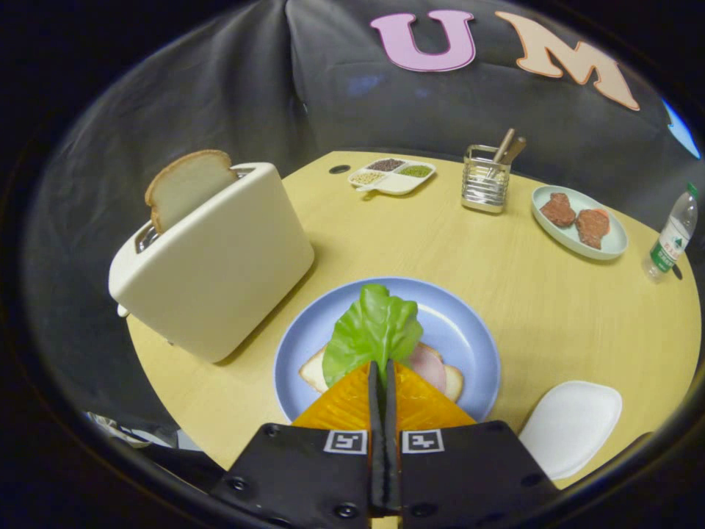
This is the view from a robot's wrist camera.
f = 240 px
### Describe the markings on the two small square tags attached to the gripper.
The tags carry blocky black-and-white patterns that look like fiducial markers.

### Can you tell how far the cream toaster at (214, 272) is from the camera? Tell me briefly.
It's roughly 0.207 meters from the lens.

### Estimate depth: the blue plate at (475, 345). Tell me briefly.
The depth is 0.195 meters.

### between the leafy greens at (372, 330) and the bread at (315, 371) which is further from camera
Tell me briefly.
The bread is further away.

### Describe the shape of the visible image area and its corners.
Rounded fisheye view with dark corners

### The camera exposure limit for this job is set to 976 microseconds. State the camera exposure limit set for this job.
The camera exposure limit is 976 microseconds.

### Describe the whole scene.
A gripper reaches over a light wooden table toward a blue plate holding bread, a pink slice that looks like ham, and a green lettuce leaf. A cream toaster with a slice of bread sticking out stands on the left, while a divided dish, a metal utensil holder, a plate of meat-like pieces, a bottle and a white dish are also around the table. Dark fabric hangs behind, with large coloured letters on it.

